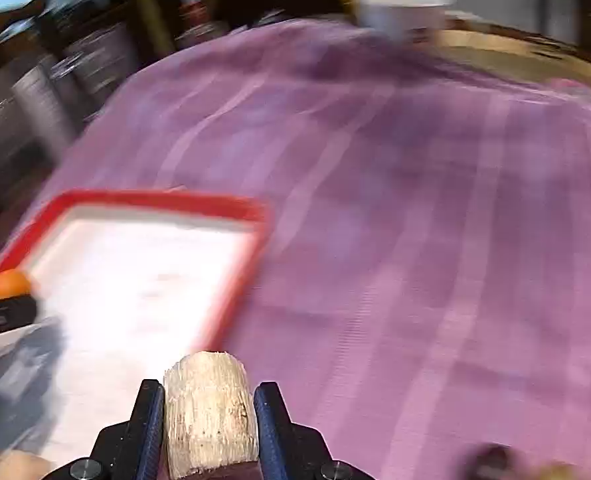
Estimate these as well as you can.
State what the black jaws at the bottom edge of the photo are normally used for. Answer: Gripping and holding objects
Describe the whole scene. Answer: A purple cloth with lighter stripes covers most of the view, and a white, red-rimmed object that looks like a tray or board lies on the left with an orange item at its edge. At the bottom, a pale, ridged cylinder sits between two black gripper jaws, with blurry dark and yellowish-green objects to the right. The background is out of focus, with dark shapes at the upper left and a whitish container near the top.
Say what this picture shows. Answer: A black gripper is at a pale, ridged, cork-like cylinder, above a surface covered with purple cloth.
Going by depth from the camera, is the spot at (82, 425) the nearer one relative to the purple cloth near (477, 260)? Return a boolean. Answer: True
